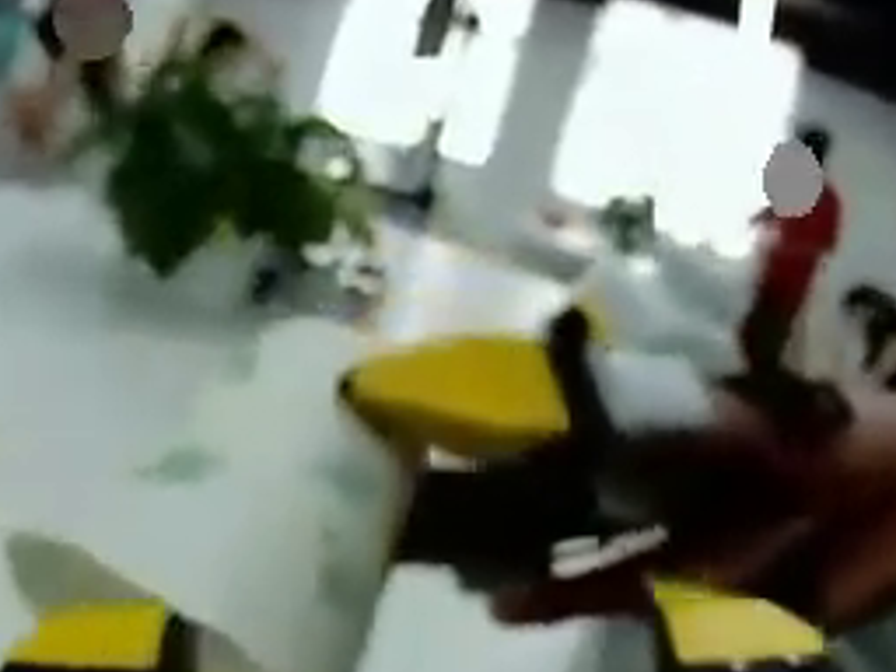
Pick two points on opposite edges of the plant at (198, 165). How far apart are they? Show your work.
True span: about 28.7 cm
Edge pixels: (106, 193), (331, 126)
Span in the image = sqrt((331 - 106)^2 + (193 - 126)^2) = 235 px
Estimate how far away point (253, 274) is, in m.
0.930
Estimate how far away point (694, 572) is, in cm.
20.9
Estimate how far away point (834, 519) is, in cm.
20.0
